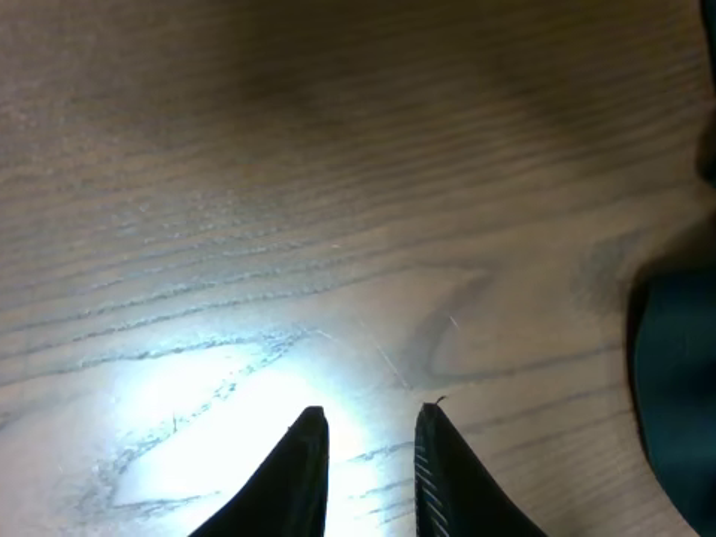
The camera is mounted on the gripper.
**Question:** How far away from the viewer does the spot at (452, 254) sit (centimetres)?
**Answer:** Measured from the camera, the spot at (452, 254) is 20.6 cm away.

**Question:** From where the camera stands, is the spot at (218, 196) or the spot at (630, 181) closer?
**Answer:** Weighing the spot at (218, 196) against the spot at (630, 181) for camera distance, the nearer is the spot at (218, 196).

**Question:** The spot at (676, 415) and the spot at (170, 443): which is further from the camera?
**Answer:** In this photo, of the spot at (676, 415) and the spot at (170, 443), the more distant one is the spot at (676, 415).

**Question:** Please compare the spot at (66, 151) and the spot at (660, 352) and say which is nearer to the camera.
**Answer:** Looking at the spot at (66, 151) and the spot at (660, 352), the camera sits closer to the spot at (66, 151).

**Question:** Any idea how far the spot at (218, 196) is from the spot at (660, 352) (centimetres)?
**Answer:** The spot at (218, 196) and the spot at (660, 352) are 21.1 cm apart.

